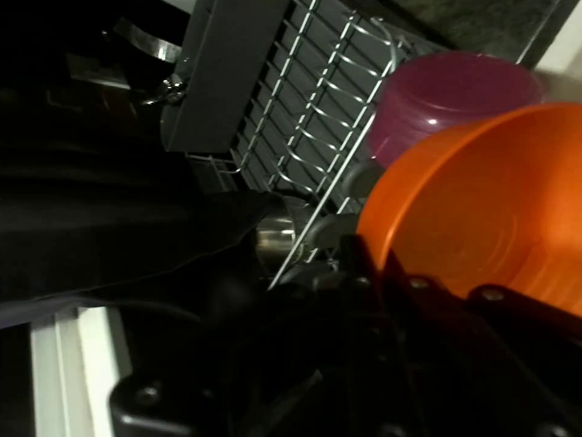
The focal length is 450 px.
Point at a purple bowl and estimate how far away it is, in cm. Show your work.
Position in the image: (454, 87)
Opposite edges: (372, 124), (515, 64)
Span in pixels = √((515 − 372)² + (124 − 64)²) = 155 px
Actual span ≈ 10.4 cm
Depth = focal length × actual span / span in pixels = 450 × 10.4 / 155 = 30.2 cm
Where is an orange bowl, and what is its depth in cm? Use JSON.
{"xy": [518, 203], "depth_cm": 20.3}
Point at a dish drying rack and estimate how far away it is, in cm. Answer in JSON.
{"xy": [339, 49], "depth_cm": 53.3}
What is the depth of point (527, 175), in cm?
19.1
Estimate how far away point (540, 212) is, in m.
0.20
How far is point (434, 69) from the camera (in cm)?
30.9
